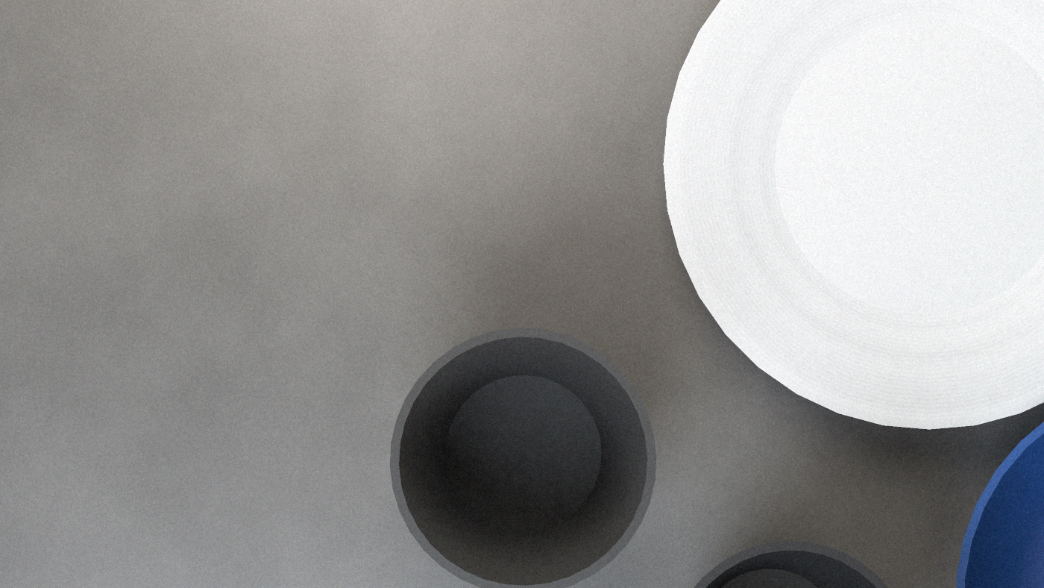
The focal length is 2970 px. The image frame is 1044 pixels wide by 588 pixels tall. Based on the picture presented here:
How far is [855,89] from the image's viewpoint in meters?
1.053

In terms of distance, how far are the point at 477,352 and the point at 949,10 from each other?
215mm

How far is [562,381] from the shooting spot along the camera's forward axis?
1044 millimetres

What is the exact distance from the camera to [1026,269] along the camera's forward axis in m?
1.052

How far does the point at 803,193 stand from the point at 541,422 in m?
0.123

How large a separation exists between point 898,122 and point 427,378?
0.203 m

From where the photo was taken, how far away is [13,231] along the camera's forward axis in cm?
105.7

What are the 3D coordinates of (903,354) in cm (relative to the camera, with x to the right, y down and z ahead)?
(13.4, 2.1, 104.5)

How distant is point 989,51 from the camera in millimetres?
1053

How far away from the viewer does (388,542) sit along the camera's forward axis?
1.054 meters

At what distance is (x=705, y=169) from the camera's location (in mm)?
1042

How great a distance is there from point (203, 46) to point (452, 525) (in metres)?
0.194

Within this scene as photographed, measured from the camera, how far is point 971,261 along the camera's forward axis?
105.2cm

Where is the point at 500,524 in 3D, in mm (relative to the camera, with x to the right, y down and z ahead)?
(-7, 81, 1050)

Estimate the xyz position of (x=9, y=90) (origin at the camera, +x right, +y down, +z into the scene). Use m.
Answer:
(-0.182, -0.072, 1.058)

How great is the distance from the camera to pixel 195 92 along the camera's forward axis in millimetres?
1058

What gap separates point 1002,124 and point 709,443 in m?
0.153

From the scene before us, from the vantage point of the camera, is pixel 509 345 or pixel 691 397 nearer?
pixel 509 345

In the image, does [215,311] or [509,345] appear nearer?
[509,345]

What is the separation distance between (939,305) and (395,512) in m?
0.206
